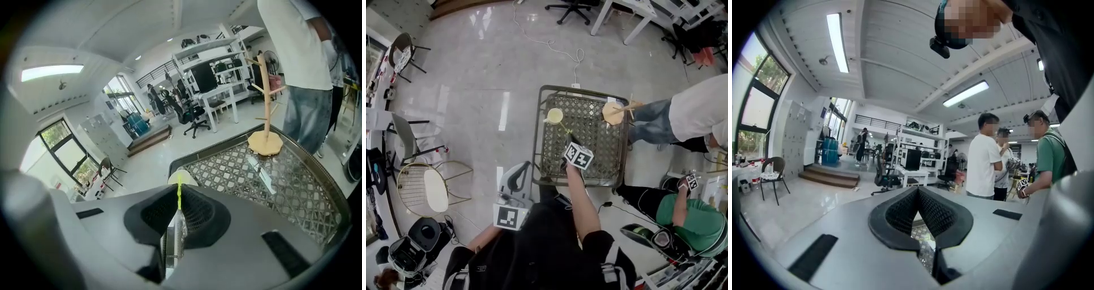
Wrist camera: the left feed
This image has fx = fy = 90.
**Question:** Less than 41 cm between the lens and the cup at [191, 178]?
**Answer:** yes

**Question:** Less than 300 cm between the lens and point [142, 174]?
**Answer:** yes

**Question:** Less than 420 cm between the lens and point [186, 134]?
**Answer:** yes

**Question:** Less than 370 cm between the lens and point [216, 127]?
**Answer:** yes

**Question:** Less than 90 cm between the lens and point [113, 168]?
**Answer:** no

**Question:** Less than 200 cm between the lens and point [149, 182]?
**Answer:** yes

